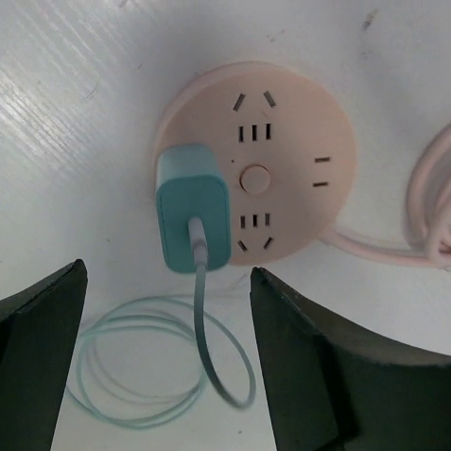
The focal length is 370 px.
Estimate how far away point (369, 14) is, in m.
0.173
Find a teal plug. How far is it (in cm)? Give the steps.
Location: (191, 191)
Edges: (157, 211), (229, 205)
Size in pixels = √((229 - 157)² + (211 - 205)²) = 72 px
Real size ≈ 2.7 cm
Depth = focal length · real size / size in pixels = 370 · 2.7 / 72 = 13.9 cm
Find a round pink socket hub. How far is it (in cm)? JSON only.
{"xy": [280, 136], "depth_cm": 17.0}
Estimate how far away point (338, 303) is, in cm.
25.6
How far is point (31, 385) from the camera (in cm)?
9.8
